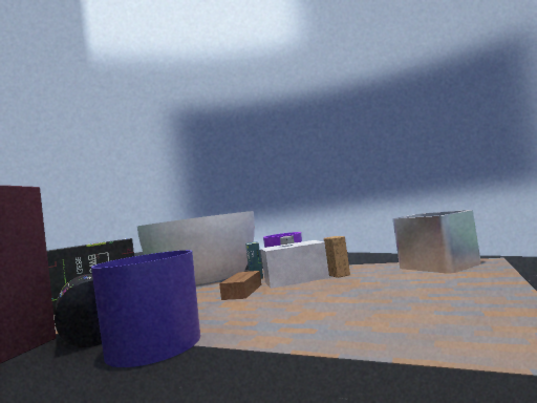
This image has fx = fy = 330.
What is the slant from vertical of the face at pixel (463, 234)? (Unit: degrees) 0 degrees
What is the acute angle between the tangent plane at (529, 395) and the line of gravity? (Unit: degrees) 90 degrees
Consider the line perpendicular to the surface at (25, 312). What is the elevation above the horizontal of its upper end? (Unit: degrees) 0 degrees
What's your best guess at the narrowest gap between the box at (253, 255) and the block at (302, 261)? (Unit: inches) 1.2 inches
